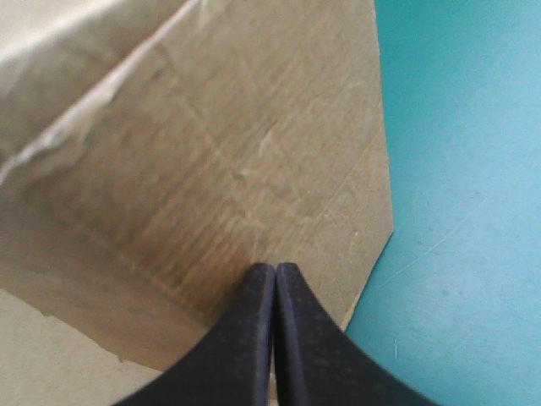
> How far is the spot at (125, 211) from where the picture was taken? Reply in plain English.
The depth of the spot at (125, 211) is 7.5 centimeters.
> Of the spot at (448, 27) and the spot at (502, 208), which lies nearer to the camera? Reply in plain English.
Between the spot at (448, 27) and the spot at (502, 208), the one that comes first in depth is the spot at (502, 208).
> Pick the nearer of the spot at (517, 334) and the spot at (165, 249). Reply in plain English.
Looking at the spot at (517, 334) and the spot at (165, 249), what sits nearer the lens is the spot at (165, 249).
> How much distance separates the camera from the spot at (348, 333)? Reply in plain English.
The picture puts the spot at (348, 333) at a depth of 22.5 centimeters.
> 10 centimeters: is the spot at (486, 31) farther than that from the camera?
Yes.
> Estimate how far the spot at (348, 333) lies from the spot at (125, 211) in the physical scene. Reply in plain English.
The distance separating the spot at (125, 211) and the spot at (348, 333) is roughly 18.1 centimeters.
